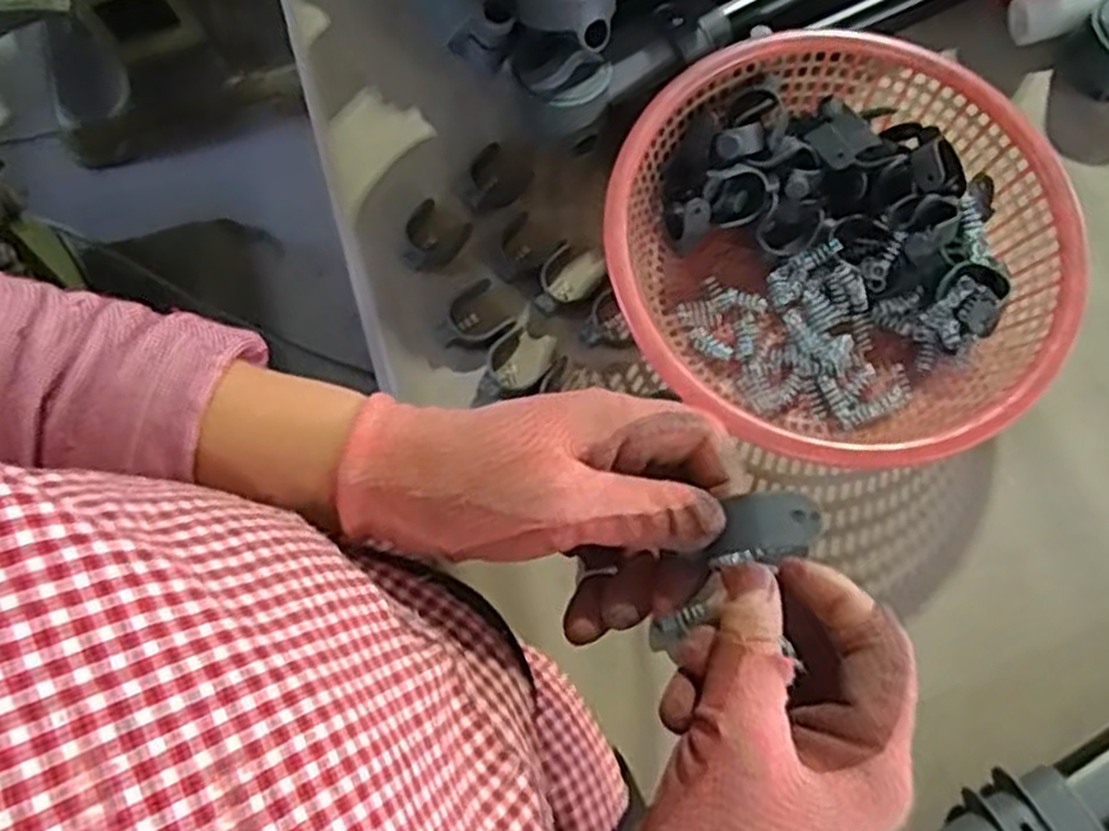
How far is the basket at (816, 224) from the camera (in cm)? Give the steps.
Edge pixels: (603, 250), (1088, 250)
Real span ≈ 33.8 cm
Apparent span = 1088 - 603 = 485 px
Focal length ≈ 870 px
Depth = focal length * real span / apparent span = 870 * 33.8 / 485 = 60.6 cm
